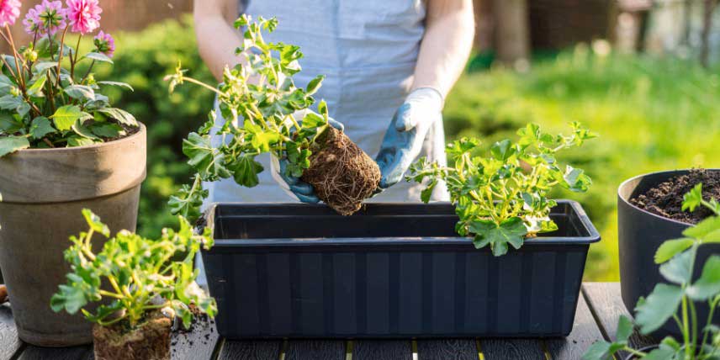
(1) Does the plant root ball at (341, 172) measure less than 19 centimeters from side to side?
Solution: yes
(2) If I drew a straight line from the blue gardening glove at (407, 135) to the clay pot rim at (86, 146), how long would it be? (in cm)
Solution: 45 centimeters
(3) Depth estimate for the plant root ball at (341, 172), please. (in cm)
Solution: 134 centimeters
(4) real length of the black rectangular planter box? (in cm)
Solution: 45 centimeters
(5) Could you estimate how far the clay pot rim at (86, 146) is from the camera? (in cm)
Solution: 126 centimeters
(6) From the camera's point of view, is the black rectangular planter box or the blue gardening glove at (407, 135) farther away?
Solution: the blue gardening glove
